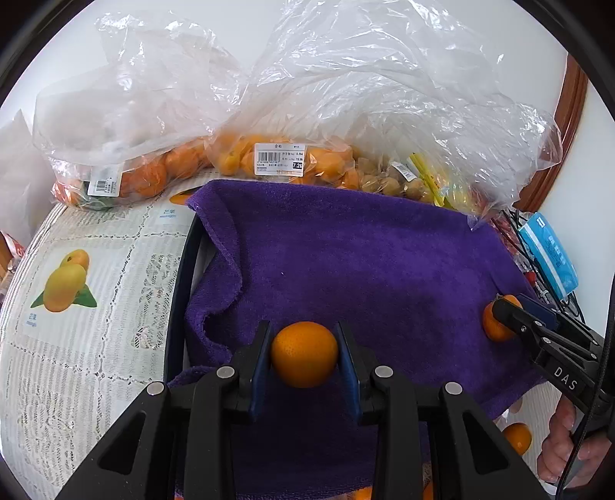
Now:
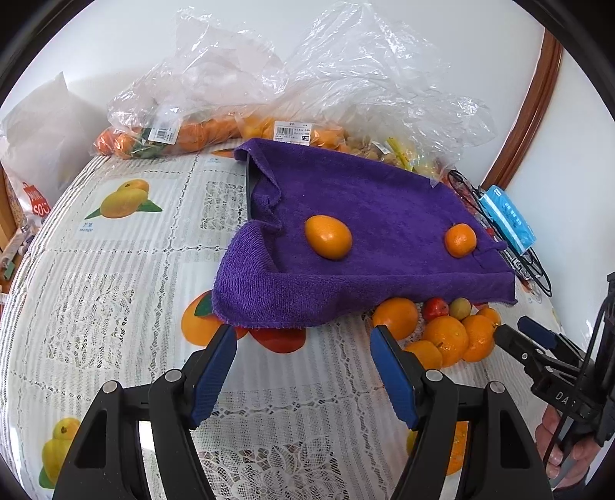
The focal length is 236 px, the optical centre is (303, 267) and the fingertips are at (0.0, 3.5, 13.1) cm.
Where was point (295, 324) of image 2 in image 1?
out of view
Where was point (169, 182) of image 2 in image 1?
[111, 255]
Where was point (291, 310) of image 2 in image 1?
out of view
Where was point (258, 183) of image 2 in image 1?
[212, 261]
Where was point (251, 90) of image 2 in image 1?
[205, 107]
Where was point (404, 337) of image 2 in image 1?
out of view
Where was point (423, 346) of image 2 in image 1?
out of view
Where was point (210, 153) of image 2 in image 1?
[168, 200]
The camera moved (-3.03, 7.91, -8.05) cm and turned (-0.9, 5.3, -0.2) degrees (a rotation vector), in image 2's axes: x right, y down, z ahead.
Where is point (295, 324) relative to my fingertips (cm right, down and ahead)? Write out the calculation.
Match in image 1: out of view, so can't triangulate
Depth ~ 14.4 cm
Right of the camera = (x - centre x) * depth / focal length = (295 - 303) * 14.4 / 236 = -0.5 cm
Down from the camera = (y - centre y) * depth / focal length = (324 - 267) * 14.4 / 236 = 3.5 cm
From the fingertips = (right, down, depth) - fingertips = (-0.5, 3.5, 14.4) - (0.0, 3.5, 13.1) = (-0.5, 0.0, 1.3) cm
Would closing now pinch that exact spot? maybe
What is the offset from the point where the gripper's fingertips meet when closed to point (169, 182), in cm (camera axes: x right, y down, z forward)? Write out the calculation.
Match in image 1: (111, 255)
Lens distortion: too large to triangulate
Depth ~ 21.4 cm
Right of the camera ~ -14.4 cm
Down from the camera ~ -9.1 cm
From the fingertips = (right, down, depth) - fingertips = (-14.4, -9.1, 21.4) - (0.0, 3.5, 13.1) = (-14.4, -12.6, 8.3) cm
Would closing now pinch that exact spot? no
